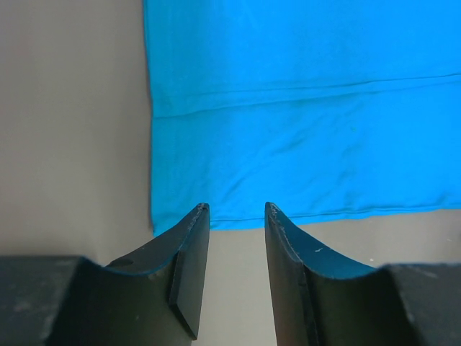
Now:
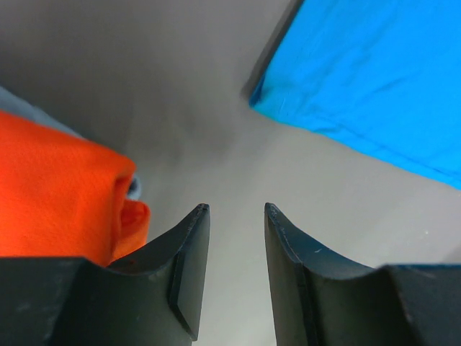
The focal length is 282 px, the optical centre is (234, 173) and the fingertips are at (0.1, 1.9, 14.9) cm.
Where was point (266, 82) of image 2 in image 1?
[154, 210]
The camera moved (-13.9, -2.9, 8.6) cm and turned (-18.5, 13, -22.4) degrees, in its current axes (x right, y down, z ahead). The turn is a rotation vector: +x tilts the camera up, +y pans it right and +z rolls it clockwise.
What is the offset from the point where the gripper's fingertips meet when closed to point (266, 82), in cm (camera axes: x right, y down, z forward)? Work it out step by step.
Match in image 1: (154, 210)
Lens distortion: small
Corrected for the turn = (154, 210) rotated by (18.5, -13, 22.4) degrees = (86, 67)
Parallax in x = 86 - 266 = -180 px
Pixels from centre = 86 - 234 = -148 px
Depth = (focal length * move right - pixels from centre * move ahead) / parallax = (282 * (-13.9) - (-148) * 8.6) / (-180) = (-3919.8 - (-1272.8)) / (-180) = -2647 / (-180) = 14.7 cm
Right of the camera = (x - centre x) * depth / focal length = (266 - 234) * 14.7 / 282 = 1.7 cm
Down from the camera = (y - centre y) * depth / focal length = (82 - 173) * 14.7 / 282 = -4.7 cm
Offset = (right, down, depth) - fingertips = (1.7, -4.7, 14.7) - (0.1, 1.9, 14.9) = (1.6, -6.6, -0.2) cm
Between the fingers? no
